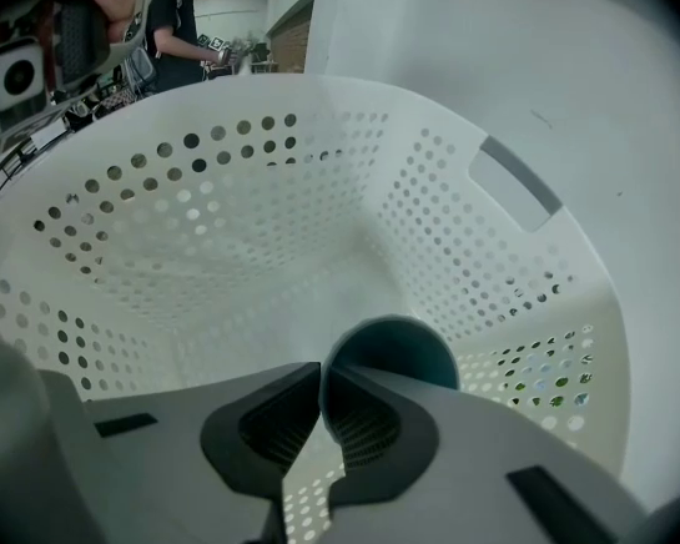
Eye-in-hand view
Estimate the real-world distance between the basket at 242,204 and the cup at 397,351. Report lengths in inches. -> around 6.3in
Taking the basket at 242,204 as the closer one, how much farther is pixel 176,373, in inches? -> around 1.1in
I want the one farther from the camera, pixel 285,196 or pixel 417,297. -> pixel 417,297
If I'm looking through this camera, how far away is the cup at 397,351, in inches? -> around 5.1in
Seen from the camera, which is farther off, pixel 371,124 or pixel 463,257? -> pixel 463,257
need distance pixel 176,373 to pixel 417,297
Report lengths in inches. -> around 12.4in
